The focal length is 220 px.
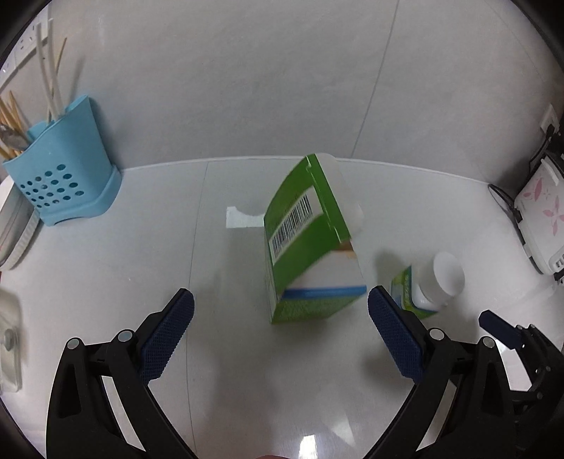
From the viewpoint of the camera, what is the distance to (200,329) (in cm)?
14.9

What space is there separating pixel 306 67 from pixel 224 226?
0.180 metres

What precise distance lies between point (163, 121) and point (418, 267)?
0.290 m

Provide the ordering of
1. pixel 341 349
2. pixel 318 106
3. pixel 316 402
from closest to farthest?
1. pixel 316 402
2. pixel 341 349
3. pixel 318 106

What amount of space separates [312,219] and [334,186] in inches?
0.59

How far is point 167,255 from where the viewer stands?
18.1cm

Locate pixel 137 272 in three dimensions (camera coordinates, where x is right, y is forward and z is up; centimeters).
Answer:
(-13.2, 16.8, -3.7)

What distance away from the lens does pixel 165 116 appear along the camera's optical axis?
193mm

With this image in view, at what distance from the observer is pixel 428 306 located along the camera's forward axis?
12.7cm

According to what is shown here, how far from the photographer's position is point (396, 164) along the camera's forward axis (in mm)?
290

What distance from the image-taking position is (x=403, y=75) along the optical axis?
0.169 m

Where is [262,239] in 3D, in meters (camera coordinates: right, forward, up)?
(-0.016, 0.200, -0.006)

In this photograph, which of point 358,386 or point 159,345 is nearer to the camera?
point 159,345

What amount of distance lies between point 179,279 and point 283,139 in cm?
19.2

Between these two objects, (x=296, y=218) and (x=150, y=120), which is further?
(x=150, y=120)

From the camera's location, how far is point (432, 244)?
215 millimetres

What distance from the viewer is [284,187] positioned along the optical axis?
0.331 feet

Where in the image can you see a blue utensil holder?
(67,180)
